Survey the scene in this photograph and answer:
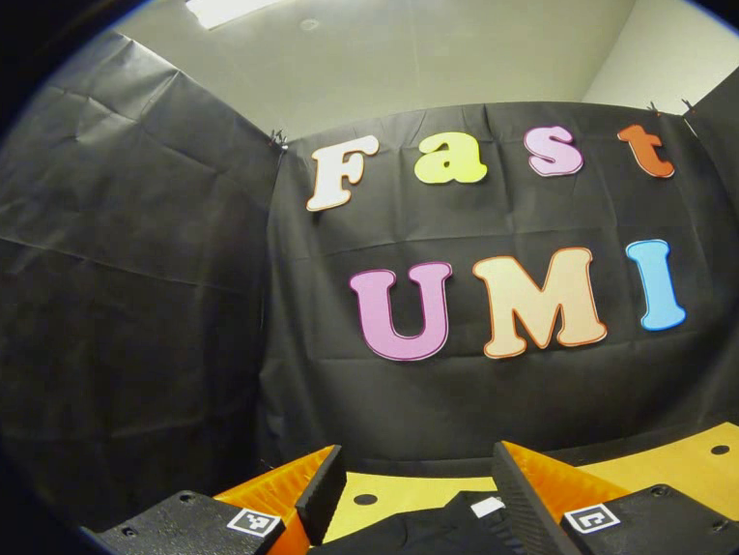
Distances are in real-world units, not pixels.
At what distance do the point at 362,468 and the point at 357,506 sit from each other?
12.80 inches

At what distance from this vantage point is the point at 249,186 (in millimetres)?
1006

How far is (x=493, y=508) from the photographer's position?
1.194 ft

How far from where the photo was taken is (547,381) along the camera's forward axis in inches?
24.75

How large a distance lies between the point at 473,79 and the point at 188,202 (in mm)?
2099

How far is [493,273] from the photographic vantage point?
73.9 cm

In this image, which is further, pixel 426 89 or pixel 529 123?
pixel 426 89

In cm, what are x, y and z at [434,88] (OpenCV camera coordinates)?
(40.6, -163.4, 186.5)

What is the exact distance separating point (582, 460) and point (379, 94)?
267.4cm

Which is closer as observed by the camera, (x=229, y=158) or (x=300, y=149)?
(x=229, y=158)

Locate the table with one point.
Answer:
[709, 476]

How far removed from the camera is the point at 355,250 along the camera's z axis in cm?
92.9

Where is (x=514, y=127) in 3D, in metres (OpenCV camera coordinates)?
(0.448, -0.579, 0.816)

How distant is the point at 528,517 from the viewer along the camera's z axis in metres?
0.062

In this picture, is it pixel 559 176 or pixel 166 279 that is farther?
pixel 559 176

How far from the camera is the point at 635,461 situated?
0.350 meters

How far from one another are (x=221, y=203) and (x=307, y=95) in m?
1.746

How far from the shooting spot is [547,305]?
2.182 ft
